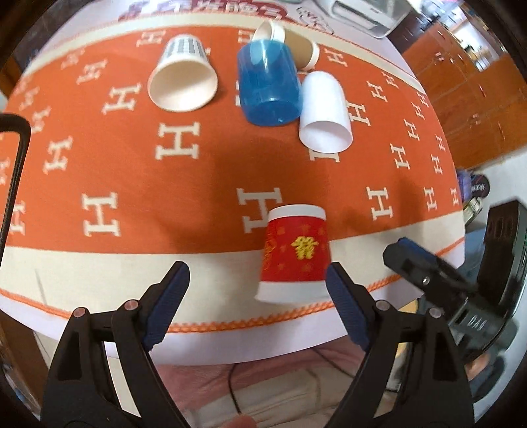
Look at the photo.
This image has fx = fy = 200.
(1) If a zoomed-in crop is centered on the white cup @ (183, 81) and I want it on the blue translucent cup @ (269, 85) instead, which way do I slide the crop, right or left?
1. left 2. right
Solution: 2. right
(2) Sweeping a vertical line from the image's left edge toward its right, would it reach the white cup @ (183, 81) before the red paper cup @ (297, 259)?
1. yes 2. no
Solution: 1. yes
